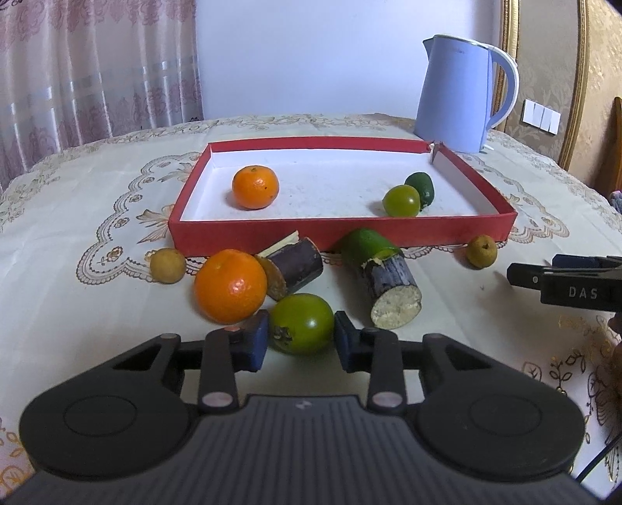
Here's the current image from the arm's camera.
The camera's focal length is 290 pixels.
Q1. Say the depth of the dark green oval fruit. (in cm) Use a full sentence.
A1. The dark green oval fruit is at a depth of 27.5 cm.

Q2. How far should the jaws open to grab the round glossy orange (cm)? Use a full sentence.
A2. Measured across, the round glossy orange comes to 4.4 cm.

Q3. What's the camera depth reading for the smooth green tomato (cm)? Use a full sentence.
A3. The camera sees the smooth green tomato at a depth of 24.6 cm.

